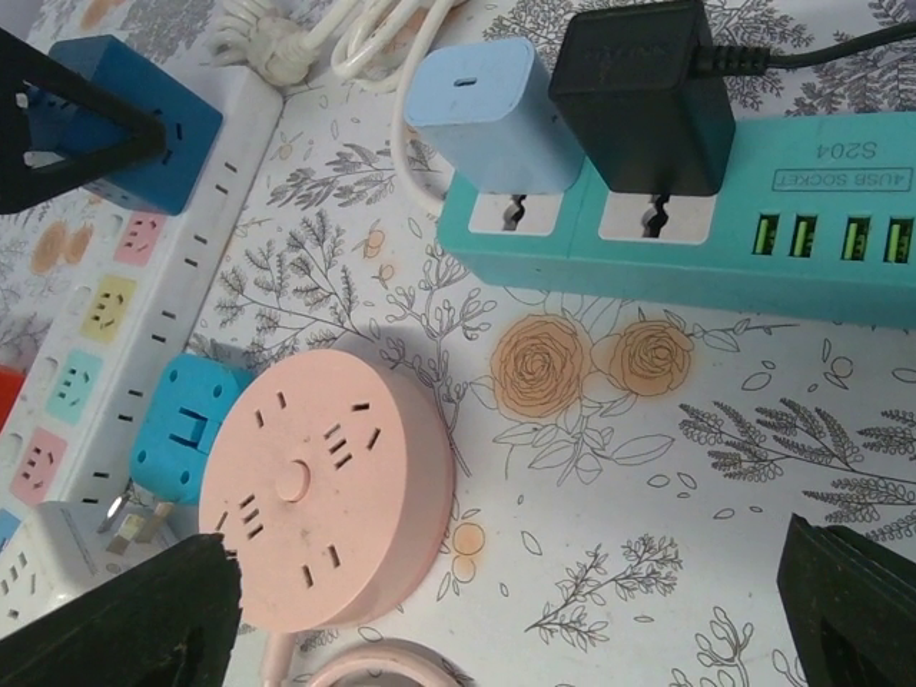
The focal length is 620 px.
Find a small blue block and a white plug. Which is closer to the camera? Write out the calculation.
Small blue block: pixel (201, 385), depth ~ 28.1 cm
White plug: pixel (62, 557), depth ~ 22.6 cm
Comparison: 22.6 < 28.1
Answer: white plug
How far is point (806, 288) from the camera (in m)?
0.164
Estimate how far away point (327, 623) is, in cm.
20.0
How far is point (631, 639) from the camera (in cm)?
18.0
